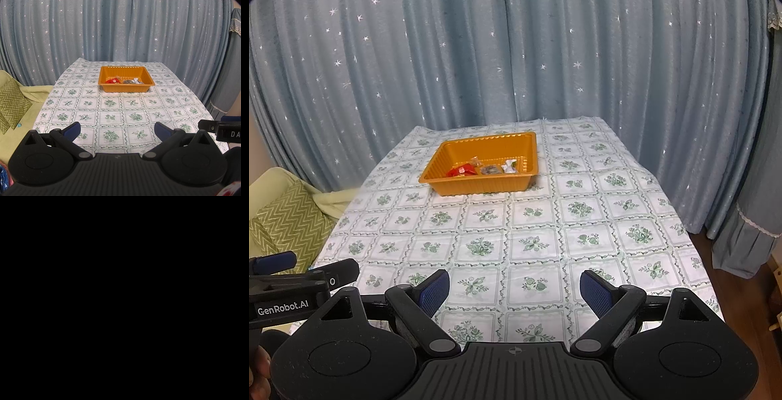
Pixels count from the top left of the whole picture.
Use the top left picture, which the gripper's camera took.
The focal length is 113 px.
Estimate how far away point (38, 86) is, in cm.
93.4
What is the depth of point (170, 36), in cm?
88.0
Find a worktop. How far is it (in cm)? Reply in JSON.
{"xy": [114, 108], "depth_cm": 48.0}
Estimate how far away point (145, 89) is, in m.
0.560
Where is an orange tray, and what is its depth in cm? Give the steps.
Location: (126, 89)
Endpoints: (98, 79), (152, 79)
Span in pixels = 152 - 98 = 54 px
True span ≈ 27.5 cm
Distance from the camera = focal length · true span / span in pixels = 113 · 27.5 / 54 = 57.5 cm
